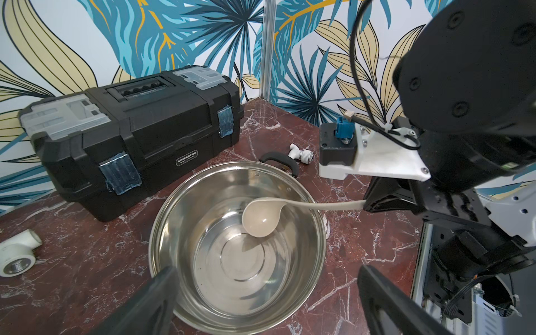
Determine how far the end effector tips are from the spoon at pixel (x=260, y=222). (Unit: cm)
29.5 centimetres

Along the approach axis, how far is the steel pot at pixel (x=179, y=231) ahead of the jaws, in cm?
17.8 centimetres

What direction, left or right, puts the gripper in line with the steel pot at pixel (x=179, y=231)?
left

